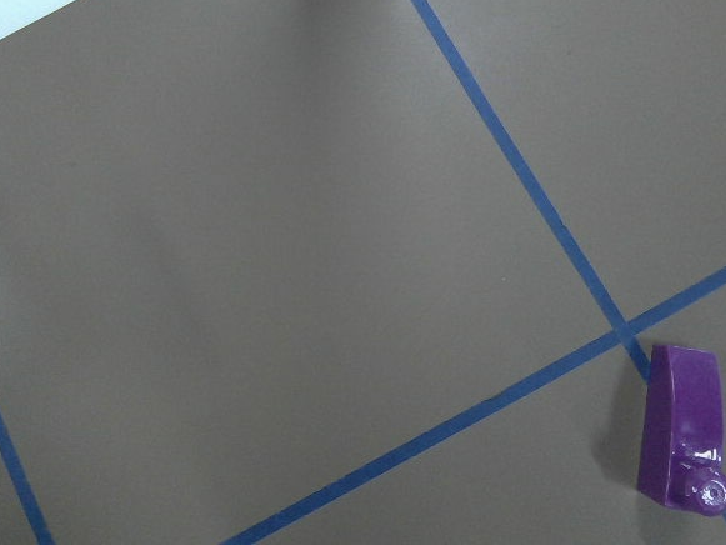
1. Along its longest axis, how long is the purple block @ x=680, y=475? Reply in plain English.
The real-world length of the purple block @ x=680, y=475 comes to approximately 9.5 centimeters.
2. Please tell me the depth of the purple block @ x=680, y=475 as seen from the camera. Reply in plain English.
The estimated depth of the purple block @ x=680, y=475 from the camera is 33.9 centimeters.
